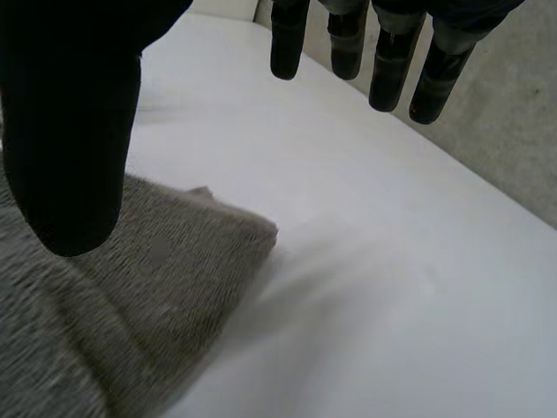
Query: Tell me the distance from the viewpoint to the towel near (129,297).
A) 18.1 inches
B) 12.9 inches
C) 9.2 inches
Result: C
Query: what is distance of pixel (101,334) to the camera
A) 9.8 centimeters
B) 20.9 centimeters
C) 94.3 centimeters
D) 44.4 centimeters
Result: B
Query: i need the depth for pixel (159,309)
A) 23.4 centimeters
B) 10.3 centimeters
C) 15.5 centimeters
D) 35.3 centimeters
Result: A
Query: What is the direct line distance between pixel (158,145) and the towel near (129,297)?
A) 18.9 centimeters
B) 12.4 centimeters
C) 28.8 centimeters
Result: A
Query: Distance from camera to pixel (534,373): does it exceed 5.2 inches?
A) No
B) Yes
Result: B
